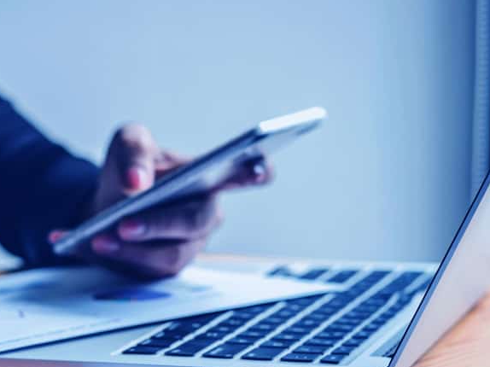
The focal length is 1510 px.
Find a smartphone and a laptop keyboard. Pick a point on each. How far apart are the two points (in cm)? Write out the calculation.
Smartphone: at (200, 173), depth ≈ 80.4 cm
Laptop keyboard: at (294, 320), depth ≈ 76.0 cm
Offset in the image plane ≈ 8.8 cm
Depth offset = 80.4 - 76.0 = 4.4 cm
Straight-line distance = sqrt(offset in the image plane^2 + depth offset^2) = sqrt(8.8^2 + 4.4^2) = 9.8 cm
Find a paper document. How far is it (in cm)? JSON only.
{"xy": [83, 305], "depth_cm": 83.5}
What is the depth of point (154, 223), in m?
0.90
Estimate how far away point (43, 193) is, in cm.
108.4
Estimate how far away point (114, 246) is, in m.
0.91
